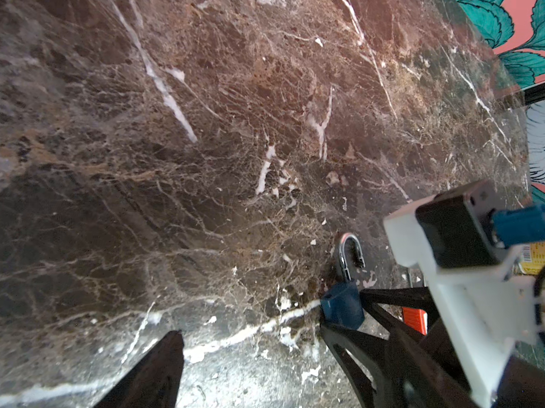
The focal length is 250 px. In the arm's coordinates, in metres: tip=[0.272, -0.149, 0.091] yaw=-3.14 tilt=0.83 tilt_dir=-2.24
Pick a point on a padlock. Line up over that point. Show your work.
Padlock: at (342, 303)
Going straight down, the gripper lands at: (208, 303)
Error right in the picture ≈ 0.103 m
Error up in the picture ≈ -0.011 m
Picture right, in the arm's axes = (cos(yaw), sin(yaw)) = (cos(-3.14), sin(-3.14)) = (-1.000, -0.002)
Picture up, in the arm's axes = (-sin(yaw), cos(yaw)) = (0.002, -1.000)
Move = error right × picture right + error up × picture up = 0.103 × (-1.000, -0.002) + (-0.011) × (0.002, -1.000) = (-0.103, 0.011) m
Target = tip + move = (0.272, -0.149) + (-0.103, 0.011) = (0.169, -0.138) m
Length of the move = √((-0.103)² + 0.011²) = 0.104 m
Lined up to begin with (within 0.02 m)? 0.104 ≥ 0.02, so no
